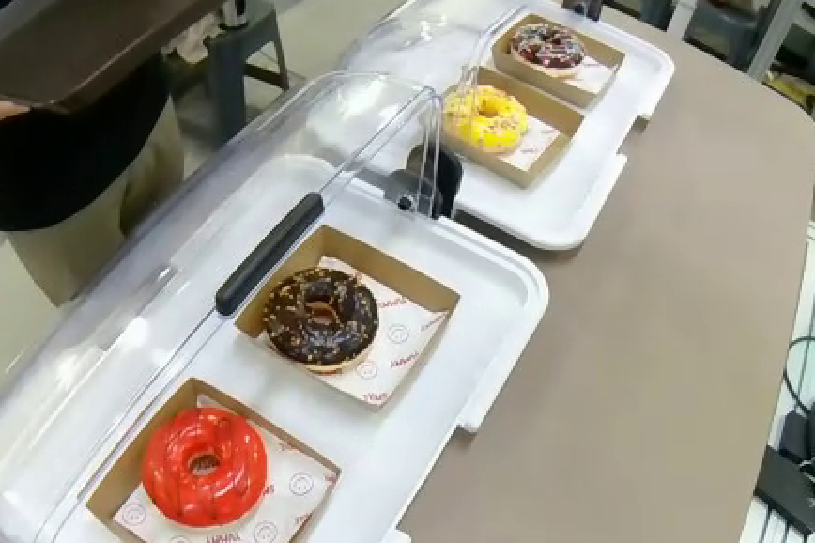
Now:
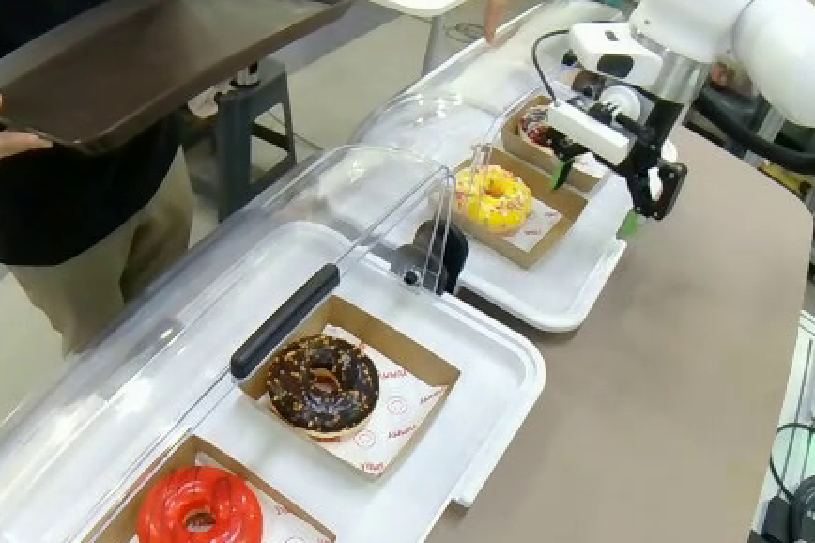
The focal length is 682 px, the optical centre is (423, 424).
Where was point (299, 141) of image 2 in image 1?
[293, 78]
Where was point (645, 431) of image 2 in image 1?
[653, 347]
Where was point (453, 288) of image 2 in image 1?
[450, 211]
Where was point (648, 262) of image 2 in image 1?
[651, 176]
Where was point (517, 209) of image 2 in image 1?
[512, 128]
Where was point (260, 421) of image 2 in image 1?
[259, 359]
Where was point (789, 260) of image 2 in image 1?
[796, 171]
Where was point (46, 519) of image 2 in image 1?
[41, 474]
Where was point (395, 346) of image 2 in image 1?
[392, 274]
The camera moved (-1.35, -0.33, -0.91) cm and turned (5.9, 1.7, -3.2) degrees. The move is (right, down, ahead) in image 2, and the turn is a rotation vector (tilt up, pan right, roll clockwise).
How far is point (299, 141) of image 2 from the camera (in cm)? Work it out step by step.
Match in image 1: (293, 78)
Lens distortion: too large to triangulate
Depth by eye ≈ 212.7 cm
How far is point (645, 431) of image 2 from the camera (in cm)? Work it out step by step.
Match in image 1: (653, 347)
Lens distortion: too large to triangulate
Depth by eye ≈ 62.7 cm
